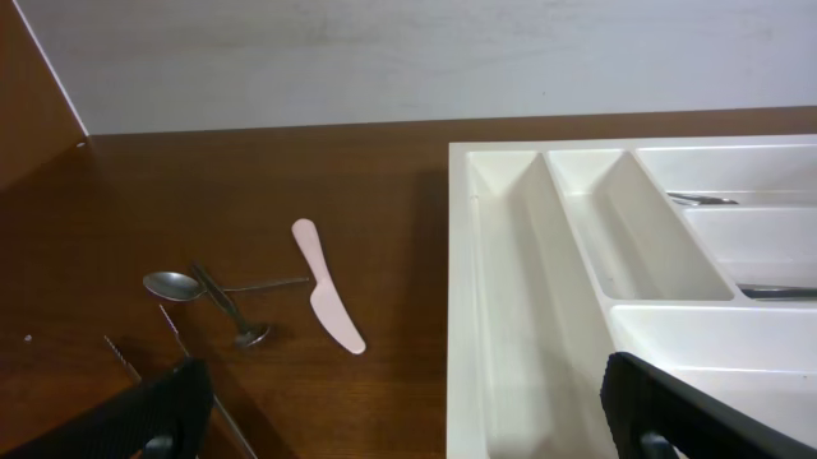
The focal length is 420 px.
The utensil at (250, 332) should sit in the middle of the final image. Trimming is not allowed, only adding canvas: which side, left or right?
left
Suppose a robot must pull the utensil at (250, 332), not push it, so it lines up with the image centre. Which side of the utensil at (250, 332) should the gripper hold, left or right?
right
